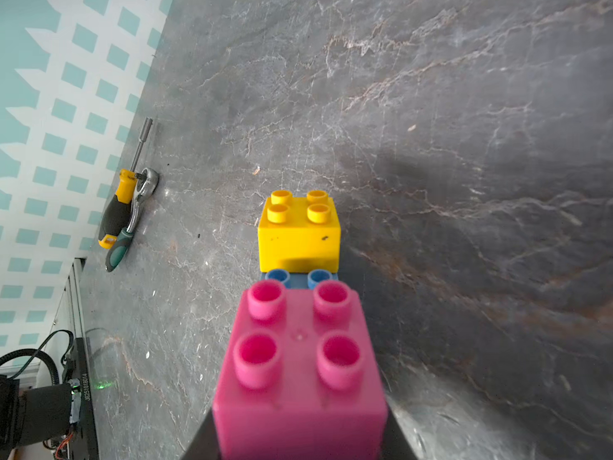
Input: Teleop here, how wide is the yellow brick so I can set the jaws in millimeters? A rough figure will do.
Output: Close to 32 millimeters.
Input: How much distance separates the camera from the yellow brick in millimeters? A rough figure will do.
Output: That's 109 millimeters.
